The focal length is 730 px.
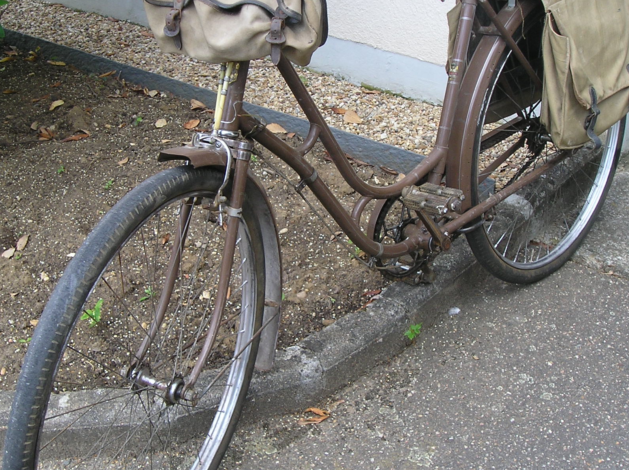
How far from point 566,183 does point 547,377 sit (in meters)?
1.14

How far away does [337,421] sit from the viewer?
251 centimetres

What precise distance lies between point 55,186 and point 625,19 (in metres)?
2.57

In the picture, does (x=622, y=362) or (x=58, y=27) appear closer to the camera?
(x=622, y=362)

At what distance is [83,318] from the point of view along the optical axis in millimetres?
2770

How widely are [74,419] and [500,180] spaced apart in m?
2.20

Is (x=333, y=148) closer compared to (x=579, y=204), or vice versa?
(x=333, y=148)

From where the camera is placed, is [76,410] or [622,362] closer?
[76,410]

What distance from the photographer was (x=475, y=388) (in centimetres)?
264

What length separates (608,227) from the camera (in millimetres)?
3473

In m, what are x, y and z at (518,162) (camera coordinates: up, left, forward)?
(0.35, -0.99, 3.55)

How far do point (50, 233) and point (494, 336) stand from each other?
190 cm

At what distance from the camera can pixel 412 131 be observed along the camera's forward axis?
3.97m

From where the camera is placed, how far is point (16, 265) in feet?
9.77

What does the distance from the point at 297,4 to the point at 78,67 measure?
331 cm

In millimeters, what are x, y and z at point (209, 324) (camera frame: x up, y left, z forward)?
(-242, 285, 2006)

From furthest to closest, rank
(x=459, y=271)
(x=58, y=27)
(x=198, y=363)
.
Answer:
(x=58, y=27)
(x=459, y=271)
(x=198, y=363)

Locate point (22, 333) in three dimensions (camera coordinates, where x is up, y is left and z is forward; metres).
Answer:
(-0.36, 1.07, 2.69)

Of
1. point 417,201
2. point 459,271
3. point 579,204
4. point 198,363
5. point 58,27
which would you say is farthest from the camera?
point 58,27

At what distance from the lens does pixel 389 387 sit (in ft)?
8.68

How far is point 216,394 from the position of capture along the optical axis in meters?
2.40

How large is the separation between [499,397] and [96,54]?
3334mm

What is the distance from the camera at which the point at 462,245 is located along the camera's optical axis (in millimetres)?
3104
